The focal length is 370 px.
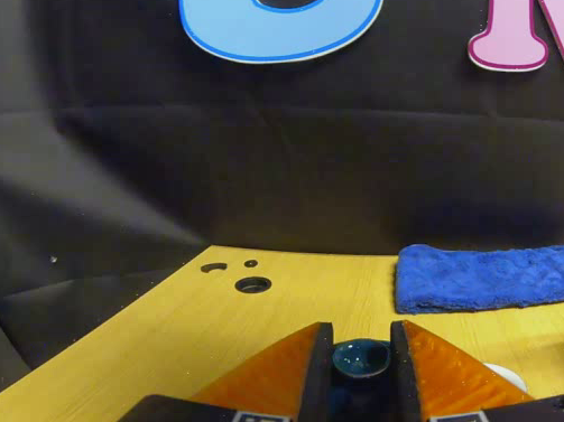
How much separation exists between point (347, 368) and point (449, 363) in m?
0.037

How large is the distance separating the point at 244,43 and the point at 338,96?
0.149 metres

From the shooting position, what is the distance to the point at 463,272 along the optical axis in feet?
1.458

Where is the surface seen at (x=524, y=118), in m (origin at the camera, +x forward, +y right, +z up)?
(0.379, 0.317, 0.133)

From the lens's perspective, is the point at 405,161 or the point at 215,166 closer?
the point at 405,161

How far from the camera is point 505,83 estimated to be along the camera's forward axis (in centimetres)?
36.4

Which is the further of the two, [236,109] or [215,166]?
[215,166]

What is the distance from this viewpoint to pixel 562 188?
0.412m

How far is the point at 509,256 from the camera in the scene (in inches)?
17.96

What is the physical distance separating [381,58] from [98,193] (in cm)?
53.3

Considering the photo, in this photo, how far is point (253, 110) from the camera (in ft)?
1.559

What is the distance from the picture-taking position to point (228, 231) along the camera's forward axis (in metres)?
0.628

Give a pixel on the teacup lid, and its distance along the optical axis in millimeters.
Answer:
(360, 364), 123 millimeters

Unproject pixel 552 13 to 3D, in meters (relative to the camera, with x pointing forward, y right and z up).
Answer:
(0.294, 0.339, 0.282)

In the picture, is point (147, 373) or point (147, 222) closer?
point (147, 373)

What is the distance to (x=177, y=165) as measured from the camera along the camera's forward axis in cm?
55.6

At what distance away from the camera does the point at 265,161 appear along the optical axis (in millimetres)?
518

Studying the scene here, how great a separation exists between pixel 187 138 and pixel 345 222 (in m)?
0.283
